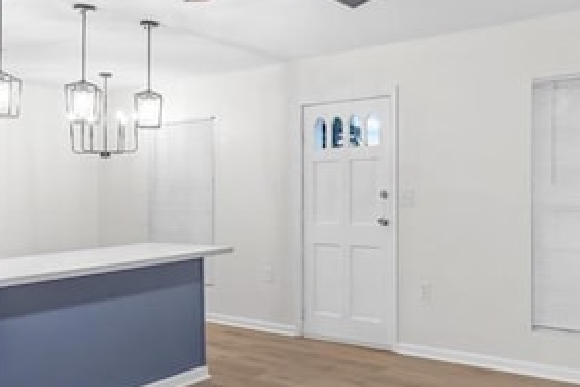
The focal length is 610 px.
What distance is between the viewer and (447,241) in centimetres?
445

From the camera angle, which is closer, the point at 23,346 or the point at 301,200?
the point at 23,346

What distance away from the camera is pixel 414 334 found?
4616 millimetres

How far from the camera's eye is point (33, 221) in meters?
6.78

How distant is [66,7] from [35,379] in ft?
7.42

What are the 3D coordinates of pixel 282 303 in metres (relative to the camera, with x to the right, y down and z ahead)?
(-0.05, 1.00, 5.51)

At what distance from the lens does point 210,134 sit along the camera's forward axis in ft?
20.3

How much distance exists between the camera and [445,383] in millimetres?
3880

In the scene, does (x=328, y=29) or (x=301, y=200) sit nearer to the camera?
(x=328, y=29)

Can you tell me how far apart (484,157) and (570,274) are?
3.30ft

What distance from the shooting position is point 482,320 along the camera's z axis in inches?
167

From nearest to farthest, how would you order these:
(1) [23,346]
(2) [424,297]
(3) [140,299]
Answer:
1. (1) [23,346]
2. (3) [140,299]
3. (2) [424,297]

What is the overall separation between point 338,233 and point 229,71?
193 centimetres

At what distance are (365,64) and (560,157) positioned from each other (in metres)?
1.75

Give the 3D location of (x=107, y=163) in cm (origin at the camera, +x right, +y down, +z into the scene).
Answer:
(-202, -32, 721)

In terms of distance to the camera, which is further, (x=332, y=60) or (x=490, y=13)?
(x=332, y=60)

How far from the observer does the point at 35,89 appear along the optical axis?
6863 mm

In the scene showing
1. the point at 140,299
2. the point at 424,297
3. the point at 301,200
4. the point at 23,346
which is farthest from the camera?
the point at 301,200

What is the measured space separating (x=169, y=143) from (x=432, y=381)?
12.6 ft

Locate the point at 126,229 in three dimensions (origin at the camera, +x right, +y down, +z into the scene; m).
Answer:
(-1.77, 0.41, 7.00)

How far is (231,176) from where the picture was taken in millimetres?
5964

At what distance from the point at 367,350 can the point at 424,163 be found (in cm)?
155

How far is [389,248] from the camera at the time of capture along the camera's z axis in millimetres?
4794
